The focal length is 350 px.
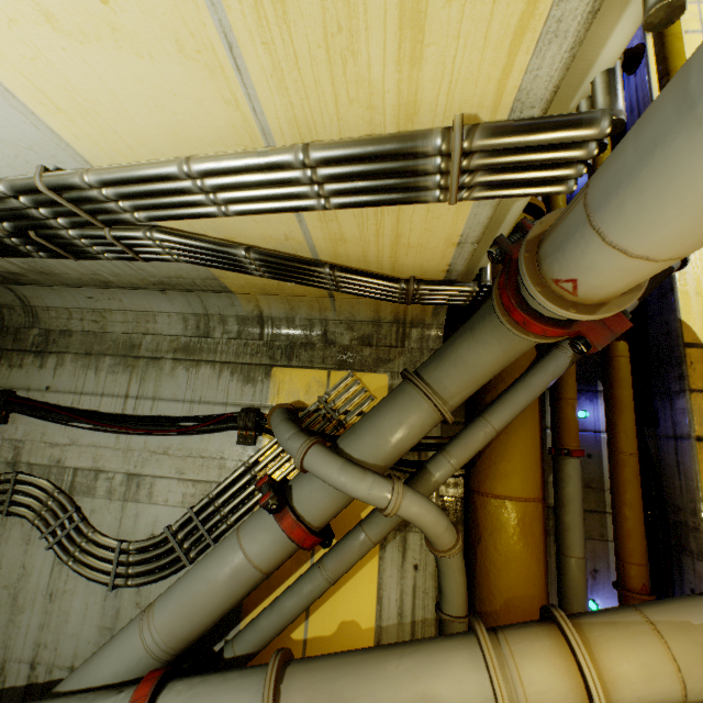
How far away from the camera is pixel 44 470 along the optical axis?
13.0 feet

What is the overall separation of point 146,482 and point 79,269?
2.30 m

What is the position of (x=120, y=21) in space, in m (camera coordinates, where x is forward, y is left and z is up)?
(1.20, 0.79, 1.13)

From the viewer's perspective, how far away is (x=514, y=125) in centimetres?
135

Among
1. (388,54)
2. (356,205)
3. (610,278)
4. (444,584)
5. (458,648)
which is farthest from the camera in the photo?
(444,584)

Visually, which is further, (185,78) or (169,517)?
(169,517)

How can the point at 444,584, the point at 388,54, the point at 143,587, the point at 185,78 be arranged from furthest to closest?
the point at 143,587, the point at 444,584, the point at 185,78, the point at 388,54

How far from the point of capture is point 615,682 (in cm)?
209

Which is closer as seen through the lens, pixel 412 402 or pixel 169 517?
pixel 412 402

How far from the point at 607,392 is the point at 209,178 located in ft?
13.5

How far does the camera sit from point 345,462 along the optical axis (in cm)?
281

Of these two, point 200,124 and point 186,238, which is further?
point 186,238

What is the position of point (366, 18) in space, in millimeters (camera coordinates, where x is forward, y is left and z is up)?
(1133, -48, 1074)

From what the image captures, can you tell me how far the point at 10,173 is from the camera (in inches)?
80.5

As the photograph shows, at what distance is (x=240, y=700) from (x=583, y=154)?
3620mm

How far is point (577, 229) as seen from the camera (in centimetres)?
151

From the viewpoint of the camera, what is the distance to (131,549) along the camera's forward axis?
3604mm

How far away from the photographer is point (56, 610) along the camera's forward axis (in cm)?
362

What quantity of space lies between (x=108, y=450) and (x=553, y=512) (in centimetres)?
494

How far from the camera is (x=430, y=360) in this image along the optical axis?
124 inches

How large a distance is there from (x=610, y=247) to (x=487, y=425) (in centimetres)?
214

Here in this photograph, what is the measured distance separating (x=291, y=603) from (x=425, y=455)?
1801mm

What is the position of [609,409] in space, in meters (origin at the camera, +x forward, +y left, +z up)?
(3.66, -2.68, -0.60)
